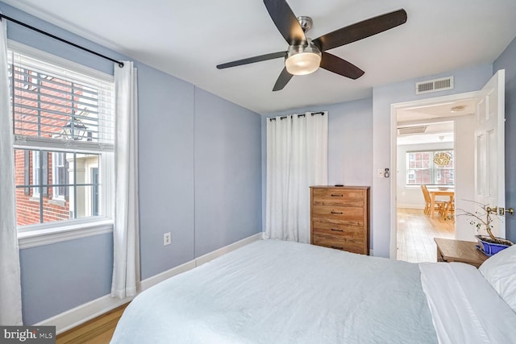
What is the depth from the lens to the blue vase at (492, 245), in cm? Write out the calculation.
Edge pixels: (476, 237), (512, 243)
True span parallel to the image plane ≈ 27.7 cm
Span in pixels = √((512 − 476)² + (243 − 237)²) = 36 px
Focal length ≈ 240 px
Distance from the camera = focal length × true span / span in pixels = 240 × 27.7 / 36 = 184.7 cm
